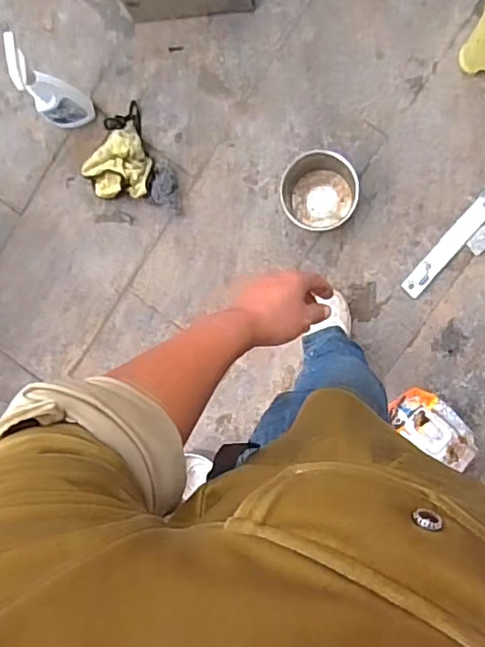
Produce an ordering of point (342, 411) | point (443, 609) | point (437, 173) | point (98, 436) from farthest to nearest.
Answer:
point (437, 173), point (342, 411), point (98, 436), point (443, 609)

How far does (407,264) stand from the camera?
1269 mm

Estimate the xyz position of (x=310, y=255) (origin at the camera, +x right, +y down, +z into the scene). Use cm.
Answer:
(15.5, -15.0, 131.0)

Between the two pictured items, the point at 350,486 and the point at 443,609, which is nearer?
the point at 443,609

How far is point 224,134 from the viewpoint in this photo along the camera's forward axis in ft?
4.462

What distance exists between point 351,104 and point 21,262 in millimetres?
842

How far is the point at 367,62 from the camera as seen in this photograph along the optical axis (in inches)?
51.37

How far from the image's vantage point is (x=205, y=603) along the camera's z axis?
5.31 inches

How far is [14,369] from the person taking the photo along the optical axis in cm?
141.4

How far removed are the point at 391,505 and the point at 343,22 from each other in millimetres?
1362

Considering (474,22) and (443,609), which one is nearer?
(443,609)

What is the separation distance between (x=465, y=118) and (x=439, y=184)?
0.495 feet

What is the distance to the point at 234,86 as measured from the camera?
136.0 cm

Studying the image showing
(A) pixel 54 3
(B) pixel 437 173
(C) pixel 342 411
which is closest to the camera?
(C) pixel 342 411

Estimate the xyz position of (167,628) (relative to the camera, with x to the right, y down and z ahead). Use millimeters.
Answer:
(-17, 70, 126)

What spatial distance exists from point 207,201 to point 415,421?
686 mm

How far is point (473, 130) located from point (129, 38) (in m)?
0.817

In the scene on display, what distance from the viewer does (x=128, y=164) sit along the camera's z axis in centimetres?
133.8

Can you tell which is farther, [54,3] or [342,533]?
[54,3]

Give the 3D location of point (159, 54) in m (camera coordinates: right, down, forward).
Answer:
(-0.183, -0.603, 1.392)

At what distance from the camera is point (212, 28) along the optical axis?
137.7 cm

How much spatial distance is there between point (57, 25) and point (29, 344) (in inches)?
29.46

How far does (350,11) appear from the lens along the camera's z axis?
4.346 feet
